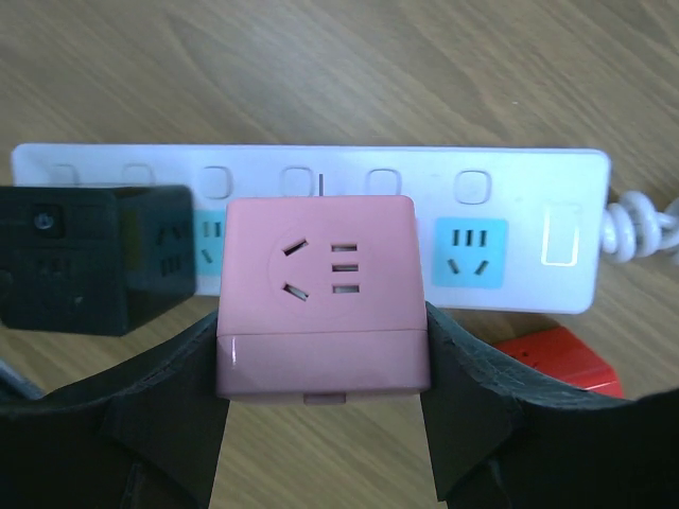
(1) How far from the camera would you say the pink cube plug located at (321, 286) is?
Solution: 12.0 cm
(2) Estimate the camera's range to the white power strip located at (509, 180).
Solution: 19.5 cm
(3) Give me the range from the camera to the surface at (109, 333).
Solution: 16.6 cm
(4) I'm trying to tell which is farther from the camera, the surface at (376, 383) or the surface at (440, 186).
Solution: the surface at (440, 186)
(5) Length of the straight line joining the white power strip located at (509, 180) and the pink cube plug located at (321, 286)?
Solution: 12.1 cm
